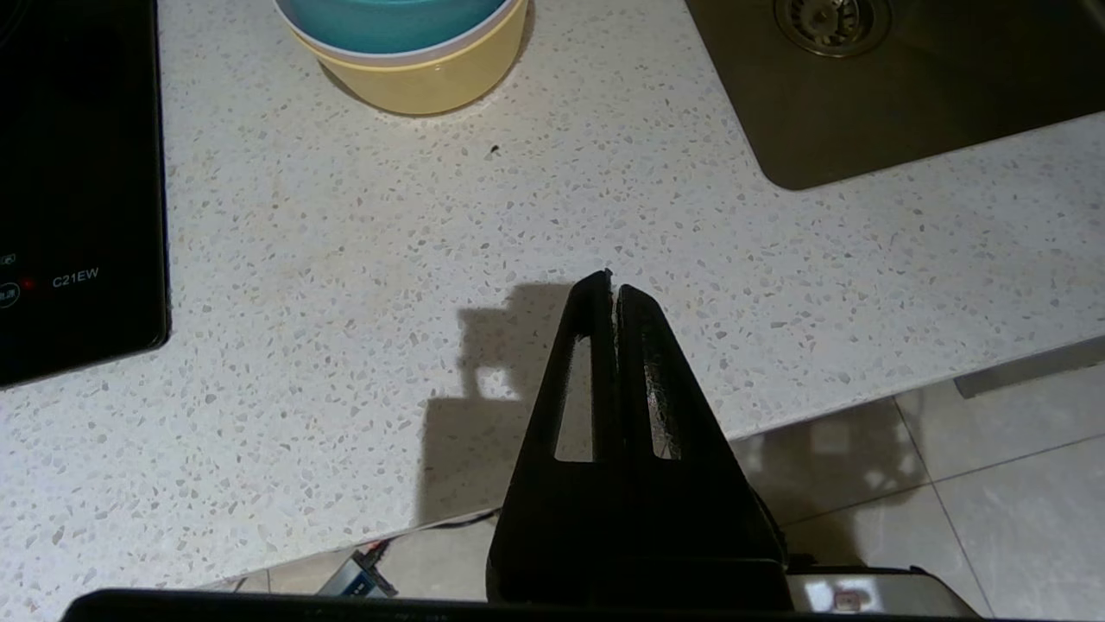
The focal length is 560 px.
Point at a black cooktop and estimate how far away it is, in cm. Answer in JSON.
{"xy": [82, 204], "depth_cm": 27.6}
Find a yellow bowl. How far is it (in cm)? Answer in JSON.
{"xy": [432, 87], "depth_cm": 26.5}
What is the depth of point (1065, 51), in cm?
27.8
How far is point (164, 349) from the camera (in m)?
0.256
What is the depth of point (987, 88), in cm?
27.4
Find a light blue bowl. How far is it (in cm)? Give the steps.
Location: (374, 27)
Endpoints: (299, 26), (474, 26)
Apparent size = 474 - 299 = 175 px
True size ~ 8.0 cm
Depth = focal length * true size / apparent size = 560 * 8.0 / 175 = 25.6 cm
